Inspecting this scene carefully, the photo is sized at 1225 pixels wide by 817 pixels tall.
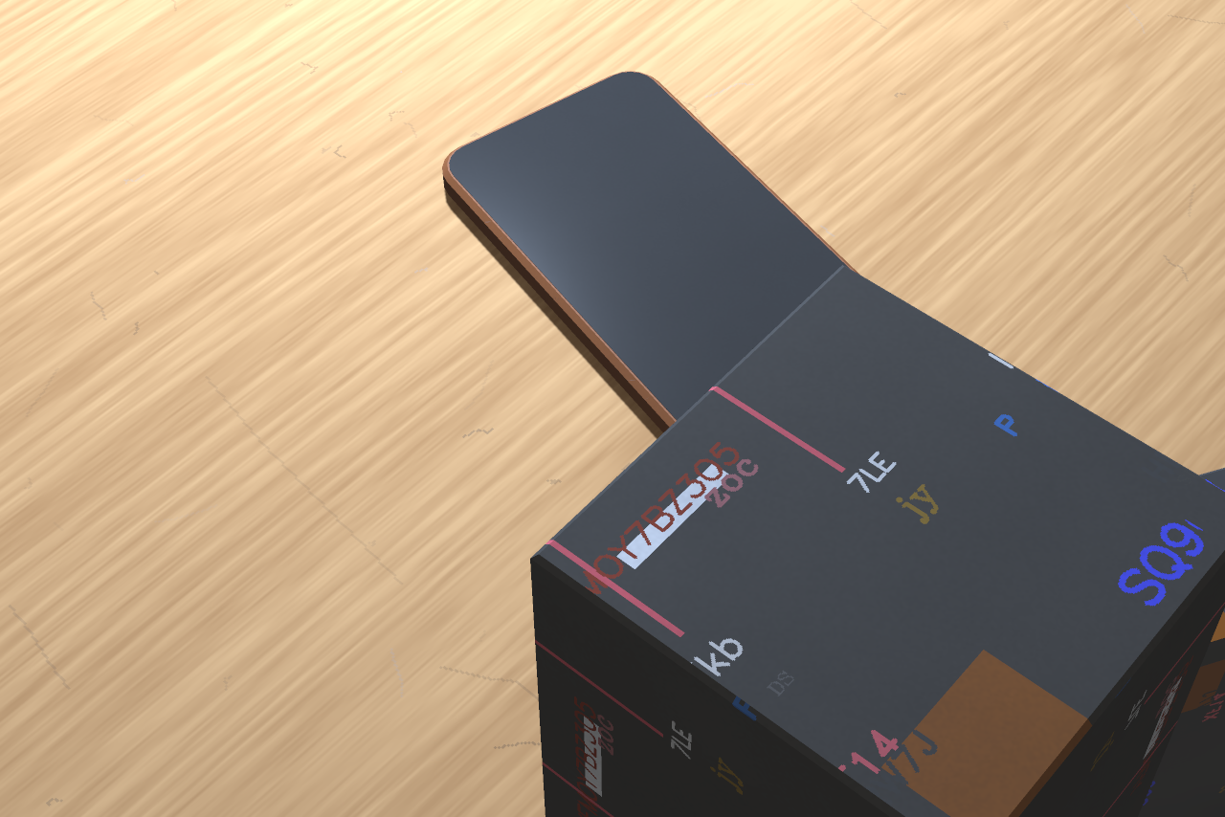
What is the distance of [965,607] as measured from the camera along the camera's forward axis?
257mm

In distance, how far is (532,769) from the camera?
46.7cm

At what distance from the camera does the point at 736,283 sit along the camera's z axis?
21.58 inches

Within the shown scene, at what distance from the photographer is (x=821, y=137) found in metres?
0.59

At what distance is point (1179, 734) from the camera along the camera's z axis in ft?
1.31

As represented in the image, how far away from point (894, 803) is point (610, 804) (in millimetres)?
66

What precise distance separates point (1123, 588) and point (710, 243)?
0.31m

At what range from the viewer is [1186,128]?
0.60m

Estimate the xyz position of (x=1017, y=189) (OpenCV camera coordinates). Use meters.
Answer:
(0.114, -0.062, 0.581)

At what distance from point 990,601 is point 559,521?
25.9 cm

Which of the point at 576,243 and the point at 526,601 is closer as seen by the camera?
the point at 526,601

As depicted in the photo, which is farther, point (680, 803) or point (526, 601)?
point (526, 601)

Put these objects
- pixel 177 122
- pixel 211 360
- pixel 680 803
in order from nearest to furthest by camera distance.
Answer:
1. pixel 680 803
2. pixel 211 360
3. pixel 177 122

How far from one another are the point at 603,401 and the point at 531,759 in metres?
0.11

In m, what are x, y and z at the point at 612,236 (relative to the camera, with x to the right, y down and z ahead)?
(0.000, -0.047, 0.559)

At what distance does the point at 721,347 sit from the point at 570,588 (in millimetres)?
279

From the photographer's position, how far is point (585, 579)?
260 millimetres

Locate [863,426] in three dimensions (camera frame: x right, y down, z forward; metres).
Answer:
(0.033, 0.002, 0.275)

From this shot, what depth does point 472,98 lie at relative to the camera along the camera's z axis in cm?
60.5

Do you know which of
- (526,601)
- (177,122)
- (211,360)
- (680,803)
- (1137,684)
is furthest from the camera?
(177,122)

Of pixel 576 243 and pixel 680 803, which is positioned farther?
pixel 576 243

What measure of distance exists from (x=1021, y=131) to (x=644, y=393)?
0.496 ft

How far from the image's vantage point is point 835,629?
0.26 metres
